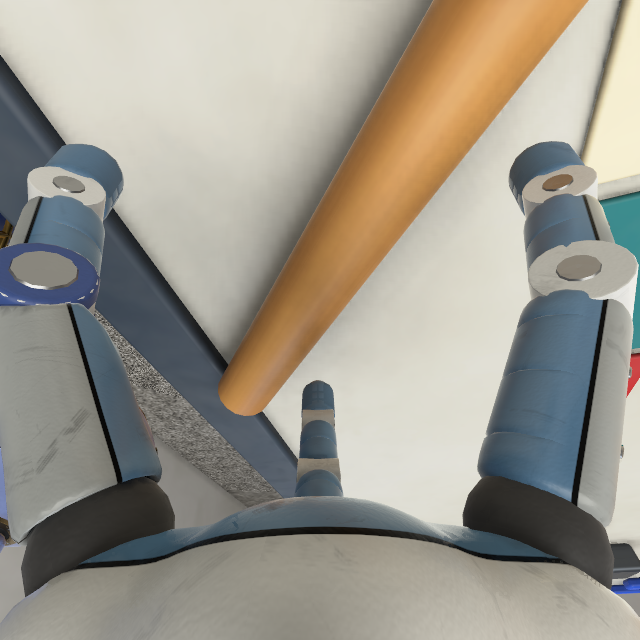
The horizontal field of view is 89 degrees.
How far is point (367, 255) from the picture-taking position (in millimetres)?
141

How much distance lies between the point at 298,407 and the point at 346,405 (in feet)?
0.144

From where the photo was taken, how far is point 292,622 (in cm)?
2.3

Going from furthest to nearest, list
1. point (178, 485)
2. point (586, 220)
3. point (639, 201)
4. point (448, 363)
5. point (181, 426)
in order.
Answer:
1. point (178, 485)
2. point (181, 426)
3. point (448, 363)
4. point (639, 201)
5. point (586, 220)

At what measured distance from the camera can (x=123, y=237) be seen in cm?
16.9

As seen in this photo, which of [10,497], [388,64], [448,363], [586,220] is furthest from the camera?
[448,363]

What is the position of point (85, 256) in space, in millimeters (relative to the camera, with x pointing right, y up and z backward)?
(-53, 14, -74)

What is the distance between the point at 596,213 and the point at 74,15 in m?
0.180

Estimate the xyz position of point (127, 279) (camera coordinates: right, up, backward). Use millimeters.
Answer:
(-110, 23, -184)

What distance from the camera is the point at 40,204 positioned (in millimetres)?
76

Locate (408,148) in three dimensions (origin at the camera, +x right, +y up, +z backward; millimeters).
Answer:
(31, 60, -112)

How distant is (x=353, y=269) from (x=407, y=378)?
0.497ft

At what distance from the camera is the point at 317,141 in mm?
145

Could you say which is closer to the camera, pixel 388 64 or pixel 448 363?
pixel 388 64

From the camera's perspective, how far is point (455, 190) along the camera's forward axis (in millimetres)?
161

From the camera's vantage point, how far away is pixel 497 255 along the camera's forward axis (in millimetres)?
187

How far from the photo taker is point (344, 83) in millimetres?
131

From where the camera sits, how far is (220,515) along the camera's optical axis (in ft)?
8.448

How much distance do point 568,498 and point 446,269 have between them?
0.163m

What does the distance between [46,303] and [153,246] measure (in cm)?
13.4

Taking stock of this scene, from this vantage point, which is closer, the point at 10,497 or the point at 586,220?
the point at 10,497

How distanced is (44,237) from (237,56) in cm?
10.4

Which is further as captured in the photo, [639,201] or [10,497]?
[639,201]
